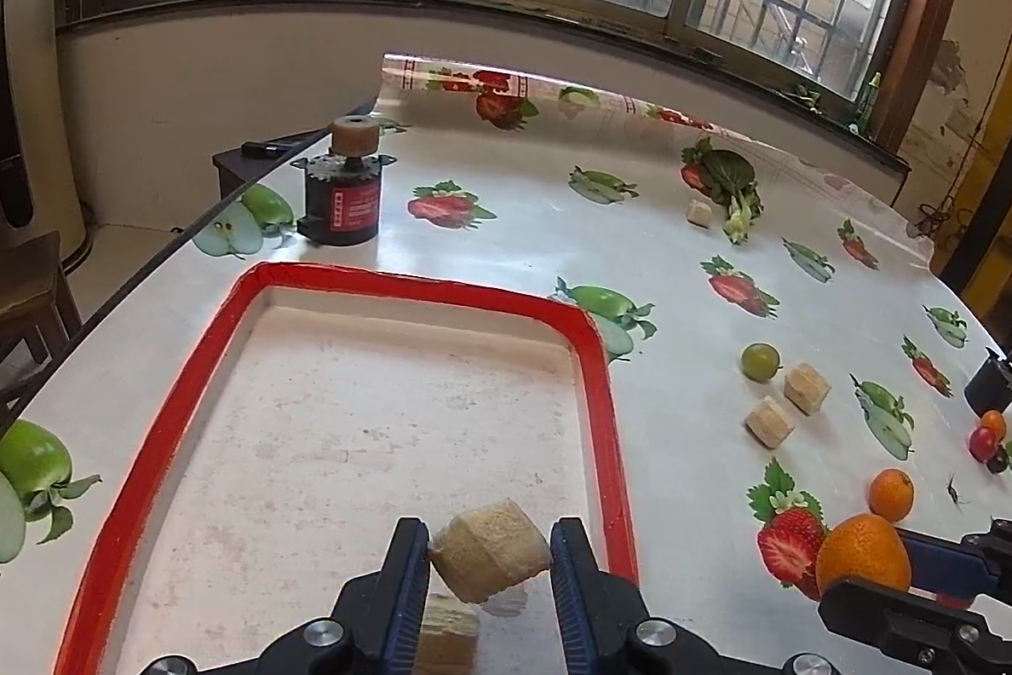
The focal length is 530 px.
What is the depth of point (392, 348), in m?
0.29
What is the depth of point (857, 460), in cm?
29.9
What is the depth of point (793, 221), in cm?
58.2
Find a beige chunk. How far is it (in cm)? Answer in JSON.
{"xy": [491, 553], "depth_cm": 11.4}
